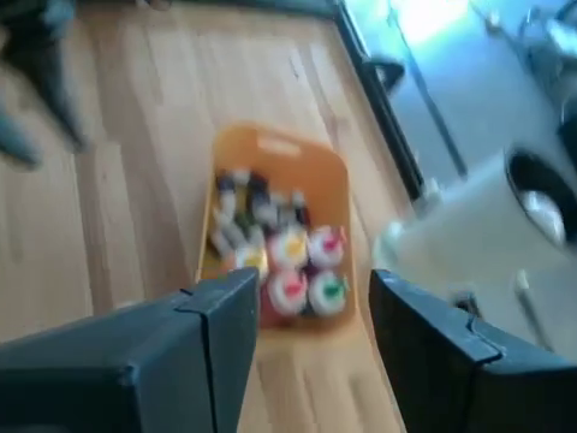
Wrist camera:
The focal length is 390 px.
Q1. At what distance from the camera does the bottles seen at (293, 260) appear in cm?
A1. approximately 32.0 centimetres

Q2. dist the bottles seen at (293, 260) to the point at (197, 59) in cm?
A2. approximately 32.1 centimetres

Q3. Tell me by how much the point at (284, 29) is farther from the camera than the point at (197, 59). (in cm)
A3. approximately 9.1 centimetres

